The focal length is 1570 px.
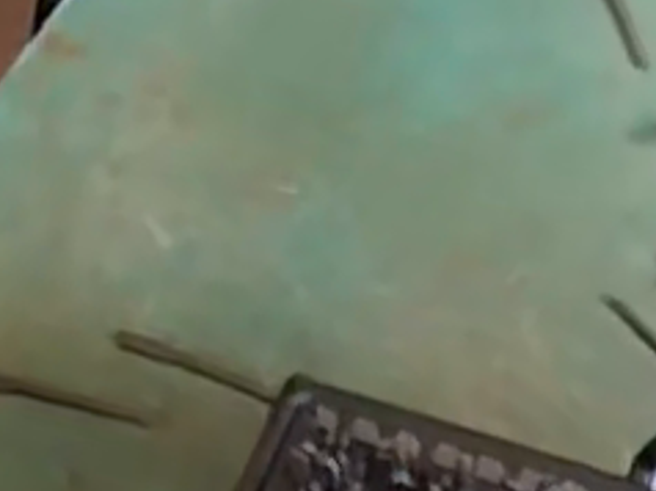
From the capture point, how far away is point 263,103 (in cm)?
56.2

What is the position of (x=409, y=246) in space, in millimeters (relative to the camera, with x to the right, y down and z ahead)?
(27, 0, 531)

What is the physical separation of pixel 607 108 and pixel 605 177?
3.2 cm

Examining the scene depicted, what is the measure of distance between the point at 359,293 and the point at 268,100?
0.278ft

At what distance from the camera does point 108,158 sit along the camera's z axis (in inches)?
21.67

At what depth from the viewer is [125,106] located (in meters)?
0.562

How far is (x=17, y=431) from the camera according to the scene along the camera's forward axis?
0.503 meters

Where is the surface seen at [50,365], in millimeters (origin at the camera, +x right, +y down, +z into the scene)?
(-87, 38, 513)

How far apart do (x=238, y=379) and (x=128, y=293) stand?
4.8cm

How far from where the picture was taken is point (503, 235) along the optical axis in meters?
0.532

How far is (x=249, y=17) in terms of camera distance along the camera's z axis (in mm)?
583

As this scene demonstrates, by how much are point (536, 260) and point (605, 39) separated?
0.338 ft

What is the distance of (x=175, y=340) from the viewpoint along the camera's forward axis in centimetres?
51.9

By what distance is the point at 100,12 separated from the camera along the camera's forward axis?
1.918ft

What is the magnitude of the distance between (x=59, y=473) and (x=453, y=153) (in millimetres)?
171

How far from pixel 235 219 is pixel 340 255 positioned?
3.9 centimetres

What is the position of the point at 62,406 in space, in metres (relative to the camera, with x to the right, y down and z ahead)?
(-0.083, 0.050, 0.506)

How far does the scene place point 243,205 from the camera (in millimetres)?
542
